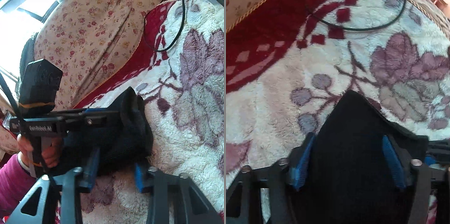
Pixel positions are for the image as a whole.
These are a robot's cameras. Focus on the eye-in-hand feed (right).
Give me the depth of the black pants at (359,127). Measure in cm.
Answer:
The black pants at (359,127) sits about 12.7 cm away.
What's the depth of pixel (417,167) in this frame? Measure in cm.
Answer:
Estimated at 6.7 cm.
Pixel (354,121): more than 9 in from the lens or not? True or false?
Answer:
false
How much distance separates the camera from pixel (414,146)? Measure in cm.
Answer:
I'd say 12.5 cm.
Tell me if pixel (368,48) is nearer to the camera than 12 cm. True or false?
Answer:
false
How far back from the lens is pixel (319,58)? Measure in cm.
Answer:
About 17.7 cm.
